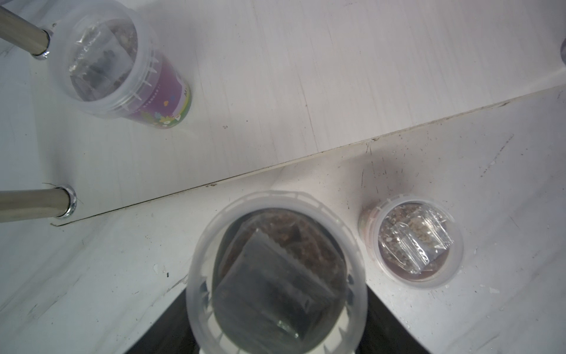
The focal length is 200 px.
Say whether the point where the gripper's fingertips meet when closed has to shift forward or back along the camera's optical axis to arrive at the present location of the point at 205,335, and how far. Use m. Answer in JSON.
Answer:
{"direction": "back", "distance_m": 0.019}

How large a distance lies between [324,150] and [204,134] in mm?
108

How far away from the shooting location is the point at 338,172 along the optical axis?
0.751 feet

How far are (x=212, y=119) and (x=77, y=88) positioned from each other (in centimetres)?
8.9

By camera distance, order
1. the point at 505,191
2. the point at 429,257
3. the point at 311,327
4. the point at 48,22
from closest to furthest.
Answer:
the point at 311,327 → the point at 429,257 → the point at 505,191 → the point at 48,22

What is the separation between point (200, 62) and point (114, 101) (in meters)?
0.090

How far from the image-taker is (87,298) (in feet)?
0.827

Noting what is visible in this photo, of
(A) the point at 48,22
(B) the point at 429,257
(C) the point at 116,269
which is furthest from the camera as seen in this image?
(A) the point at 48,22

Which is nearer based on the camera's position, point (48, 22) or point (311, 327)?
point (311, 327)

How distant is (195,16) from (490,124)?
0.324m

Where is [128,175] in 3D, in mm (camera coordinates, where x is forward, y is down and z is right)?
(187, 1, -141)

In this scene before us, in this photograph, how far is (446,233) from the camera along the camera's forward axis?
157mm

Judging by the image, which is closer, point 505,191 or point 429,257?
point 429,257

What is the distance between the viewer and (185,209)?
247 mm

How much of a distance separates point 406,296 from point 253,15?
306 mm

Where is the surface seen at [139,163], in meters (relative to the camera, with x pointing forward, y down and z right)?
(0.187, -0.009, -0.130)

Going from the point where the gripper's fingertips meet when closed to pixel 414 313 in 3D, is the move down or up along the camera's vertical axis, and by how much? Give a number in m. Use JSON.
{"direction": "down", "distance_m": 0.087}

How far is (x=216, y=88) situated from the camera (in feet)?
0.605

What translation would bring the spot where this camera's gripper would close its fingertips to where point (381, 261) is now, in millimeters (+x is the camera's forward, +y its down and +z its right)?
(63, 14, 81)

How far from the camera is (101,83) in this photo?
0.131 meters

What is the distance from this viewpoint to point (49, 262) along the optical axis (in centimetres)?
26.2

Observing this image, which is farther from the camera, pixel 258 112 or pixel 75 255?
pixel 75 255

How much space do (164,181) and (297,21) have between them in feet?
0.597

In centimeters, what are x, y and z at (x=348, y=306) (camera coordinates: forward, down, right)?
(8.0, 4.9, 2.8)

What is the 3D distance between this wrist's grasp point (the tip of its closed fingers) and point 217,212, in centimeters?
16.4

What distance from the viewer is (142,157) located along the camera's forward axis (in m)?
0.187

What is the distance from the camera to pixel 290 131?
0.174 metres
